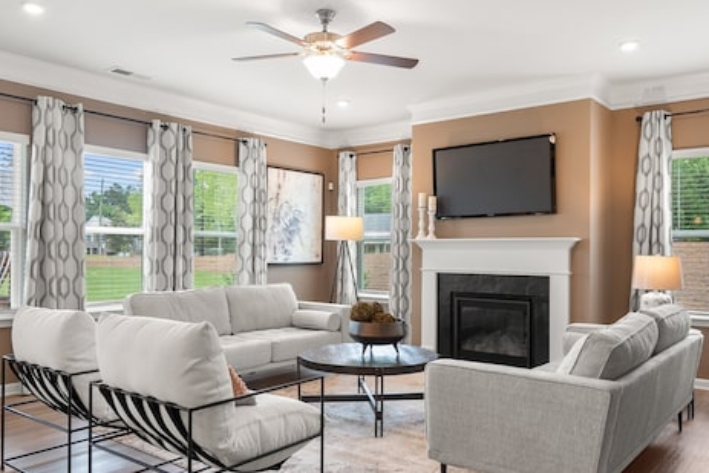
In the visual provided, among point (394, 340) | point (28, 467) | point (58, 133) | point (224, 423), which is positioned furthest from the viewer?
point (58, 133)

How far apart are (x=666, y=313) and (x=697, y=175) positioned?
107 inches

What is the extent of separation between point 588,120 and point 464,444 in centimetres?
379

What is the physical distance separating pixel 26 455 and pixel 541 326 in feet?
14.4

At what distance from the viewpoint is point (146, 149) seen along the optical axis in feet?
20.1

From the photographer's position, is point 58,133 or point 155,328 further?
point 58,133

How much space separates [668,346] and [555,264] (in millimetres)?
2256

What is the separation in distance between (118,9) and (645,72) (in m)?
4.46

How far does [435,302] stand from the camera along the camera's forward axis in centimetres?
648

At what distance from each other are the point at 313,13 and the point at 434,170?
9.28 feet

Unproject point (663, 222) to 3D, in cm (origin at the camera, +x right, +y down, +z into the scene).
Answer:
(289, -13, 558)

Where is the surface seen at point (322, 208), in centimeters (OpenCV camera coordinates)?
(-44, -37, 814)

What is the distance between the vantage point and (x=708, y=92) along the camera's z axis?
5.49 meters

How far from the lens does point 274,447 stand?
260cm

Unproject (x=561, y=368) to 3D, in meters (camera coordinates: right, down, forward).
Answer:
(1.04, 0.66, 2.98)

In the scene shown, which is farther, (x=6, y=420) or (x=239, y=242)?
(x=239, y=242)

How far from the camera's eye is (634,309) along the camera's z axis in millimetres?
5645

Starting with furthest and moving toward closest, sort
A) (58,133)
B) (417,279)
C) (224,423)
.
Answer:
(417,279) > (58,133) > (224,423)

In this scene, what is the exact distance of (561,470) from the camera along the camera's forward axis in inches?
103

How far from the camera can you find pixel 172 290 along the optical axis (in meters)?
6.10

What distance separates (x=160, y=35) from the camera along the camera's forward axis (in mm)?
4590

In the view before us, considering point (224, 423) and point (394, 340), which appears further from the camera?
point (394, 340)

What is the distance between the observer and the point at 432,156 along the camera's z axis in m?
6.59
